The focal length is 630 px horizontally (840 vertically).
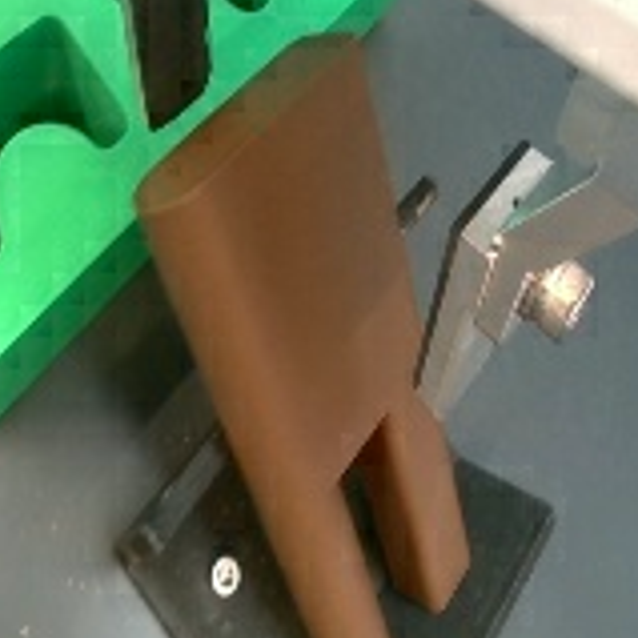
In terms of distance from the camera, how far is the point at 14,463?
20.1 centimetres

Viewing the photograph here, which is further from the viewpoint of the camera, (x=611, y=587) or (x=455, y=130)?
(x=455, y=130)

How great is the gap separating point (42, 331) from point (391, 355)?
0.336 ft

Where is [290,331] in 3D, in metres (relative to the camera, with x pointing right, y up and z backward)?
(-0.007, -0.002, -0.149)

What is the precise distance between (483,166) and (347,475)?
0.145 metres

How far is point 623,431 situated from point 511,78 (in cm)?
14.6

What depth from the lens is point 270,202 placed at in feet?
0.457

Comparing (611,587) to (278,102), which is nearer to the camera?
(278,102)

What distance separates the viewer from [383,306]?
172 millimetres

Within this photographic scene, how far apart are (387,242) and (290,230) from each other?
3.5cm

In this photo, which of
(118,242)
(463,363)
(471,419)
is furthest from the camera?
(471,419)

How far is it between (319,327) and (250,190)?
34 millimetres

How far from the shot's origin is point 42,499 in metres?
0.202

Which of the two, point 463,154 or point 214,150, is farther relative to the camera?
point 463,154

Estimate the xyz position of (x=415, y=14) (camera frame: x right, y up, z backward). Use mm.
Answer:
(48, 116, -323)

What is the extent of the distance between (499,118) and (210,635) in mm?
237

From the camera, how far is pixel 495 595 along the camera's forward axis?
22.4cm

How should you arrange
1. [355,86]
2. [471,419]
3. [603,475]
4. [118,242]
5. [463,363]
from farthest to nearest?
[603,475] → [471,419] → [118,242] → [355,86] → [463,363]

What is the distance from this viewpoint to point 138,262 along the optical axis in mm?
221

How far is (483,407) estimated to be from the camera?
284 millimetres

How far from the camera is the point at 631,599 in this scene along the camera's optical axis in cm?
29.2

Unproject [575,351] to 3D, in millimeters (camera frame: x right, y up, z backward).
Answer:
(124, -12, -313)

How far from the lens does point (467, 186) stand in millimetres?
310
